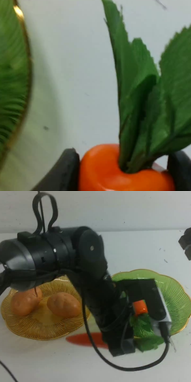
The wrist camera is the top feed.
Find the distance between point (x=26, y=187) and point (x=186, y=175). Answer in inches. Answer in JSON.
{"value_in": 6.1}
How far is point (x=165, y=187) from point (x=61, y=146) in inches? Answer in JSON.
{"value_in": 5.4}
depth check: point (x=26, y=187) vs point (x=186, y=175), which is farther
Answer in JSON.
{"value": "point (x=26, y=187)"}
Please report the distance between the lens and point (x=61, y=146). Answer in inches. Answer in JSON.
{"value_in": 8.6}
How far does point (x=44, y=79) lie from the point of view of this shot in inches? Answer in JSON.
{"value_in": 8.5}
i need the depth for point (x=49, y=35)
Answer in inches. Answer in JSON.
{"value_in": 8.6}
